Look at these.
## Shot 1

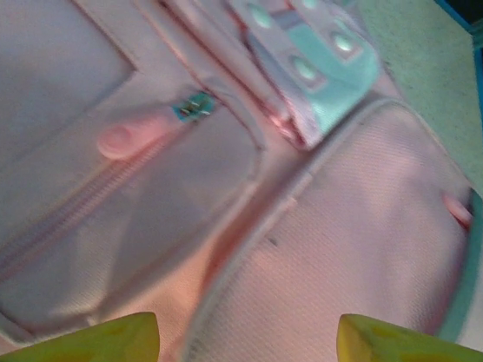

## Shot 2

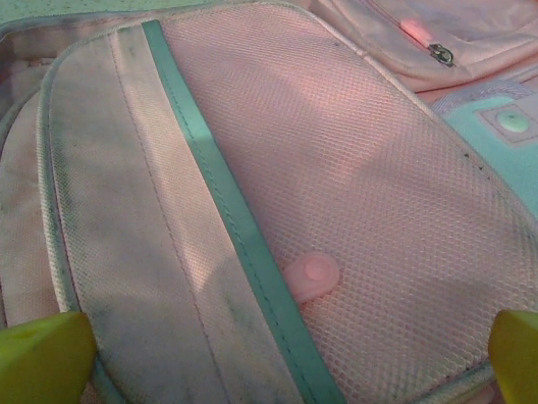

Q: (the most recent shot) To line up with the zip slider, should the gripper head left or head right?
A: right
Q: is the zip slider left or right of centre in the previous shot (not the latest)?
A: left
